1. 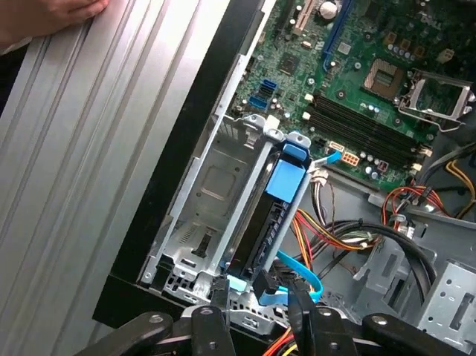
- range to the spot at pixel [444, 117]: 32.6 cm
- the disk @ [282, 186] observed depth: 21.2 cm
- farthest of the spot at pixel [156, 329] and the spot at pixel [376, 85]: The spot at pixel [376, 85]
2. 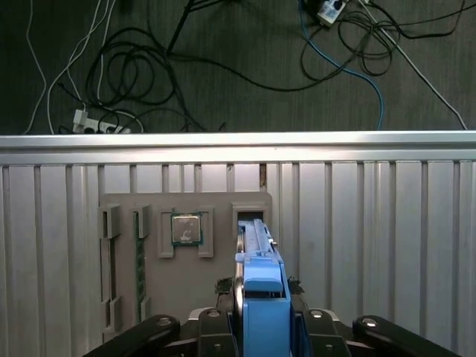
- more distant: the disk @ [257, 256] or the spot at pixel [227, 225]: The spot at pixel [227, 225]
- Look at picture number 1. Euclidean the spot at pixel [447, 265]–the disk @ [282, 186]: 13.1 cm
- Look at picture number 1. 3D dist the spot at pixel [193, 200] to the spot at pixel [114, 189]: 9.9 cm
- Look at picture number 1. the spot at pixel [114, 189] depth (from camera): 36.8 cm
